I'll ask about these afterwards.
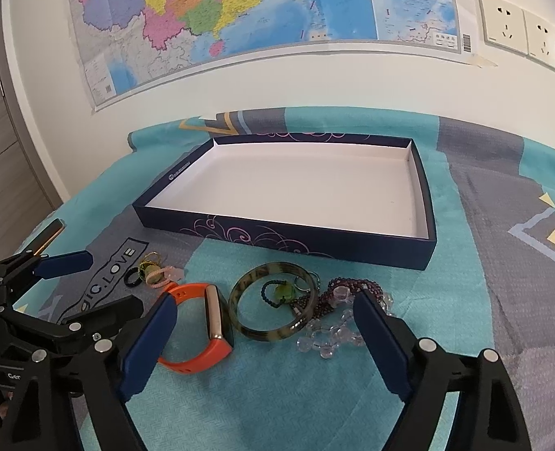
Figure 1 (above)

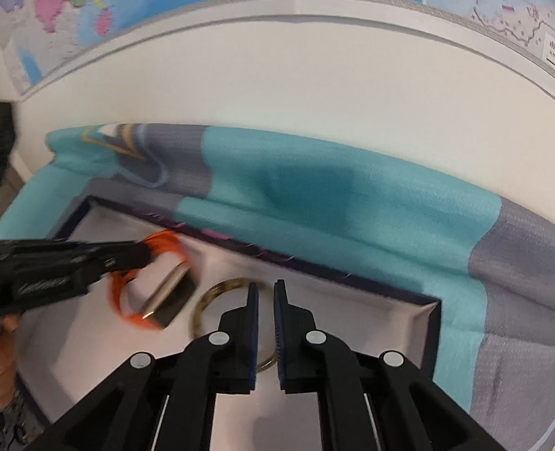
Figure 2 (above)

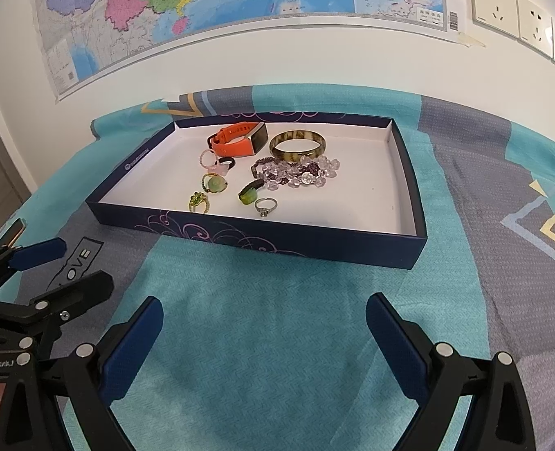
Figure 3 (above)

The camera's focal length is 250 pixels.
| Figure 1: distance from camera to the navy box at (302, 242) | 19.0 cm |
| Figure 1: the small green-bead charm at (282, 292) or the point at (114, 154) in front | the small green-bead charm at (282, 292) |
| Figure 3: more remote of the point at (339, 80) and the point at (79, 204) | the point at (339, 80) |
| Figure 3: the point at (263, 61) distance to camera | 32.4 cm |
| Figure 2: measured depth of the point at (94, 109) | 25.2 cm |
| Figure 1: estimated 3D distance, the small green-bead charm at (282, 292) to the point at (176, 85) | 48.9 cm |
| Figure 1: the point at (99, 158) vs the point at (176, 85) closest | the point at (176, 85) |
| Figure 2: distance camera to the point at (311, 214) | 20.9 cm |
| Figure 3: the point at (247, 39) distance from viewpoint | 30.2 cm |
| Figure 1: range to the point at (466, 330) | 12.0 cm |
